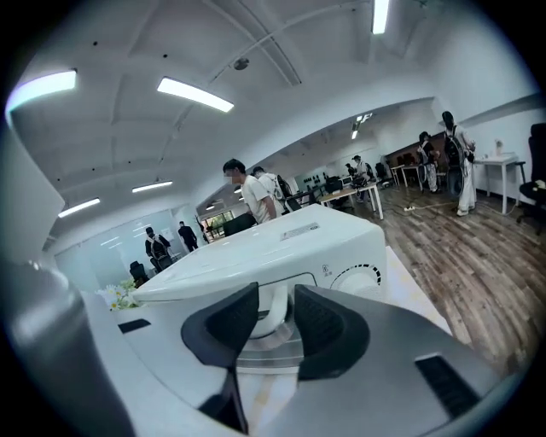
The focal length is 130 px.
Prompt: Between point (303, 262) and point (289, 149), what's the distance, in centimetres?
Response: 373 cm

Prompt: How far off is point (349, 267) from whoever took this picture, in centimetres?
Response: 10 cm

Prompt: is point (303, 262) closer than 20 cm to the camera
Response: yes

